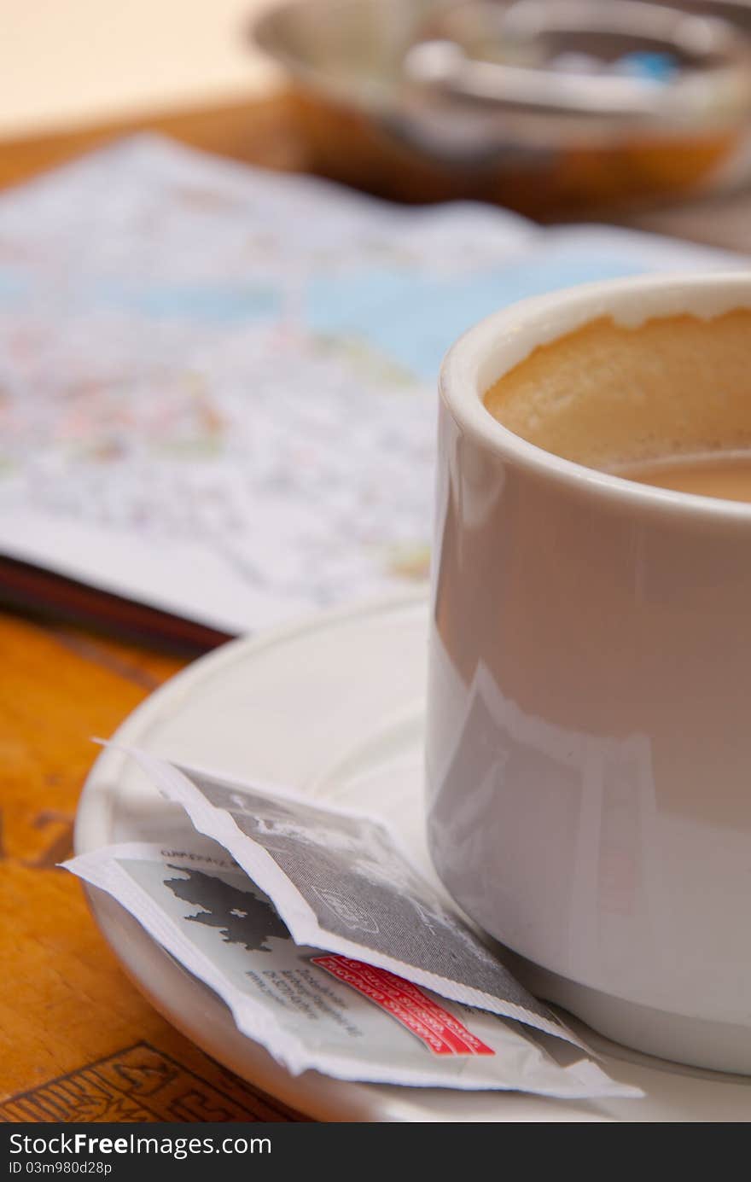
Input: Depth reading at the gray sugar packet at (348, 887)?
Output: 199 millimetres.
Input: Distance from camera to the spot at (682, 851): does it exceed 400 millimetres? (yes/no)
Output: No.
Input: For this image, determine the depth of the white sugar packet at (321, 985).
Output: 190 millimetres.
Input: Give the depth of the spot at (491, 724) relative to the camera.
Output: 197 millimetres.
